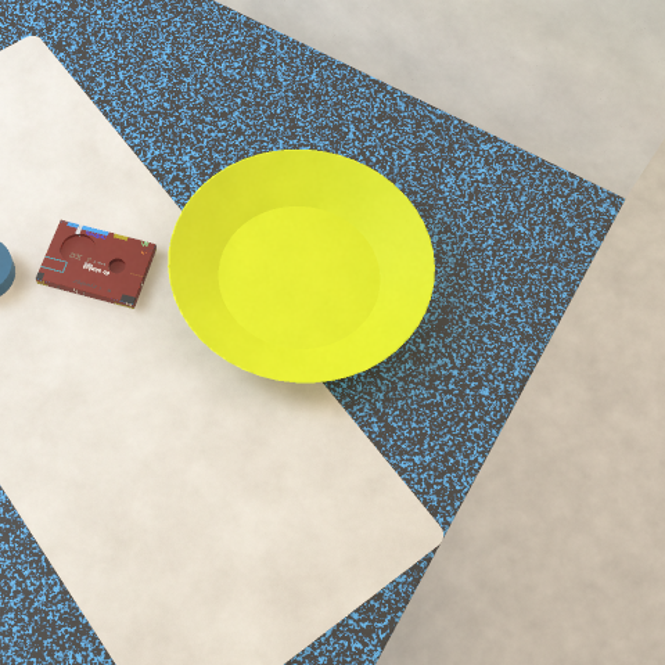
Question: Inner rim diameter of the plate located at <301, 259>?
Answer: Roughly 249 mm

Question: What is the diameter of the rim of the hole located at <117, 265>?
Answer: Roughly 17 mm

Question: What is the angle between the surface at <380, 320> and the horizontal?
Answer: Roughly 33 deg

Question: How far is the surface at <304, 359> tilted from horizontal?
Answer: Roughly 33 deg

